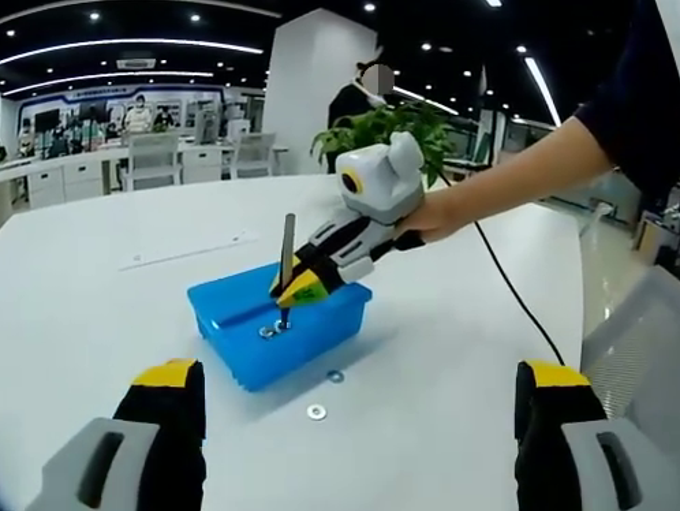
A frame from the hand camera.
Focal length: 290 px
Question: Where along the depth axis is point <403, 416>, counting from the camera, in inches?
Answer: Roughly 8.7 inches from the viewpoint.

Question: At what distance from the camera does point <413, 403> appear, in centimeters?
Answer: Roughly 23.4 centimeters.

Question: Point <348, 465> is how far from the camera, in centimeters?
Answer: 17.4 centimeters or so.

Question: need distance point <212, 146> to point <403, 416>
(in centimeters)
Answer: 283.2 centimeters

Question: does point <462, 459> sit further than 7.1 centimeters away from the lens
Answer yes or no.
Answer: Yes

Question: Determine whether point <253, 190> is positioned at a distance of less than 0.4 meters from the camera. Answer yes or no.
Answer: No

